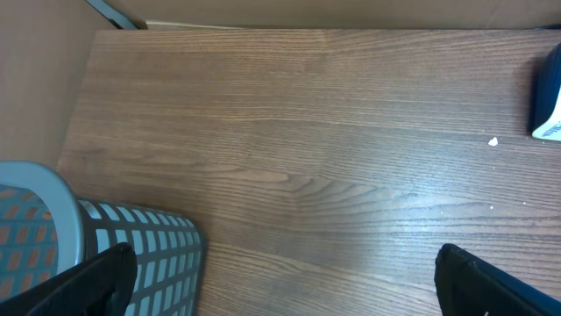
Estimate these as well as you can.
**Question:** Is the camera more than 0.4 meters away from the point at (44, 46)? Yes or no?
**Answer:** Yes.

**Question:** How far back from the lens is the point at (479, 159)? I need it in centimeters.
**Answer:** Looking through the camera, the point at (479, 159) is about 38.9 centimeters away.

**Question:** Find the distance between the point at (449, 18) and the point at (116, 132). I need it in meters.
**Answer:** From the point at (449, 18) to the point at (116, 132) it is 0.600 meters.

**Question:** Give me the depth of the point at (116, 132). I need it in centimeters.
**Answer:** The point at (116, 132) has a depth from the camera of 54.1 centimeters.

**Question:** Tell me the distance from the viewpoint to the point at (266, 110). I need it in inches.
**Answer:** From where the picture was taken, the point at (266, 110) is about 18.8 inches away.

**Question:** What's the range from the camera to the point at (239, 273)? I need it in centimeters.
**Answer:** The camera sees the point at (239, 273) at a depth of 43.4 centimeters.

